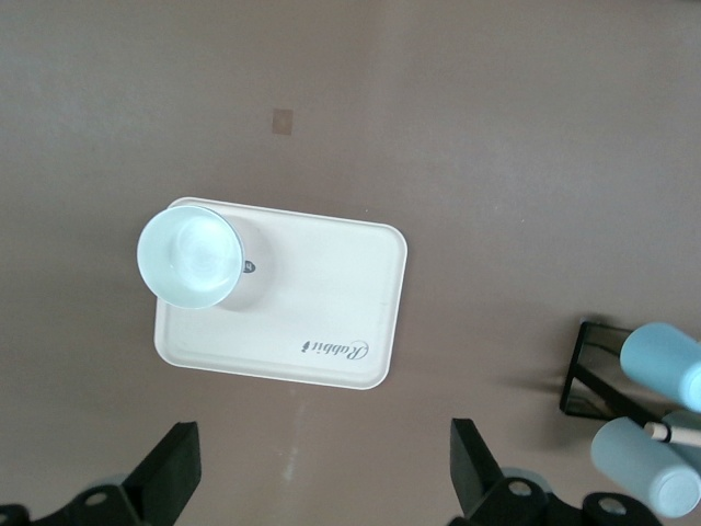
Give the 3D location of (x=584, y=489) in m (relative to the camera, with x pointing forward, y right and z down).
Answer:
(0.602, 0.330, 0.317)

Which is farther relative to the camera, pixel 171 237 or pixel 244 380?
pixel 244 380

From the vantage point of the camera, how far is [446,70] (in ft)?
1.667

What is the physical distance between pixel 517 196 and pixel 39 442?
2.341 ft

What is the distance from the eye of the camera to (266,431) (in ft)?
1.893

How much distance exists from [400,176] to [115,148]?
0.350 metres

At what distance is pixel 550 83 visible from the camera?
513 mm

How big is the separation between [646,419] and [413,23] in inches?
19.90

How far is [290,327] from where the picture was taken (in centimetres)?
55.4

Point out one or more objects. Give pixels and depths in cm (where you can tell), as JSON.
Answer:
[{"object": "cream tray", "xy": [329, 311], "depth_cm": 55.1}, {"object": "whitish cup", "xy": [190, 258], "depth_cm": 52.1}, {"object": "black wire rack", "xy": [579, 374]}]

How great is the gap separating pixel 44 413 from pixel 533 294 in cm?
67.2

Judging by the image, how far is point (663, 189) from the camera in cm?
53.7

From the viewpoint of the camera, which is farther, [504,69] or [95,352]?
[95,352]

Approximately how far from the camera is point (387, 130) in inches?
20.39

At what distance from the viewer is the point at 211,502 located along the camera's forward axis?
23.32 inches

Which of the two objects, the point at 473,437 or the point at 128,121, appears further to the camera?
the point at 128,121

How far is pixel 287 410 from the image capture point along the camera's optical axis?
0.573 m

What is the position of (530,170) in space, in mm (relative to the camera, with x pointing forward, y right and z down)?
(529, 221, -122)
